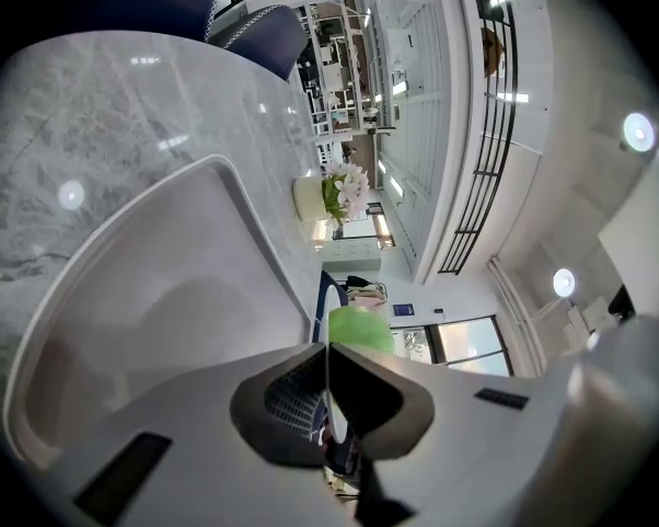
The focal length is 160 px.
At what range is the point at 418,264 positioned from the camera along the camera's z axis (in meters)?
3.527

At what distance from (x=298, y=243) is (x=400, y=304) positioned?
3626 millimetres

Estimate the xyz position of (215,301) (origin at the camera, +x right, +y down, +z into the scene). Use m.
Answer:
(-0.111, 0.038, 0.140)

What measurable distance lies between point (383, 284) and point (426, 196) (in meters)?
2.184

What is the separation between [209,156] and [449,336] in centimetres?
429.2

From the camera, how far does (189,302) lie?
0.112m

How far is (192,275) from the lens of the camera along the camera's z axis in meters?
0.116

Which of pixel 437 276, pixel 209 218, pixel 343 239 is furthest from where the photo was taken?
pixel 343 239

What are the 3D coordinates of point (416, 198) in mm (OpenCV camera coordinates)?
(2120, -1570, 3612)

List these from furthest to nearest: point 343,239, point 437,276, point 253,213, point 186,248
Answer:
point 343,239 → point 437,276 → point 253,213 → point 186,248

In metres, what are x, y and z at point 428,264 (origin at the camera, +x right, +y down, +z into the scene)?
(2.227, 0.026, 3.406)

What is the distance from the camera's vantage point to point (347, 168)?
0.387 meters

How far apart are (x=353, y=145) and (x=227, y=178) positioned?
7158 mm

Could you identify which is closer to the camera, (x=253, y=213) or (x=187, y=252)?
(x=187, y=252)

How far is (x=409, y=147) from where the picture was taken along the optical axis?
331.5 centimetres

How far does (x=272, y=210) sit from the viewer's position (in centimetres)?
29.4

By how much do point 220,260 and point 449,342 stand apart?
420.6 cm

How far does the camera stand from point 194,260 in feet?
0.391

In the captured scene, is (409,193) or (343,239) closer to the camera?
(409,193)

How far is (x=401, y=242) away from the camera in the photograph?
15.564 feet

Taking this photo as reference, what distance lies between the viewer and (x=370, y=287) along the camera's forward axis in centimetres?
348.3

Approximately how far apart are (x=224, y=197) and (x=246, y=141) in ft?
0.424

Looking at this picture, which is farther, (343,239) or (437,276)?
(343,239)
